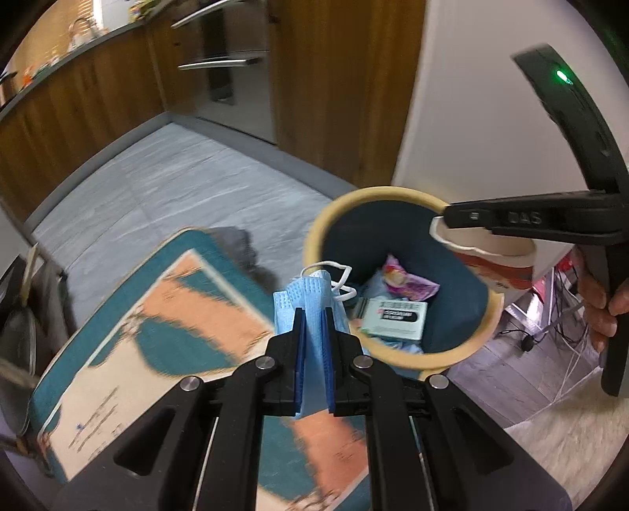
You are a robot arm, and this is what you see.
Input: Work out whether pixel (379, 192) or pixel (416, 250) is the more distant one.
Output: Pixel (416, 250).
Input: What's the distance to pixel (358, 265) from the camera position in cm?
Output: 44.0 cm.
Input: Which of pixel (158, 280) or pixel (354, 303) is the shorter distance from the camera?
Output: Pixel (158, 280).
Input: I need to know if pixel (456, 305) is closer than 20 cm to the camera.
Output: No.
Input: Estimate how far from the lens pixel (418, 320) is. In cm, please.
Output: 36.6 cm.
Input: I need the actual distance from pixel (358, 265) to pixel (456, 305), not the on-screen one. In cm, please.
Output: 19.1 cm.
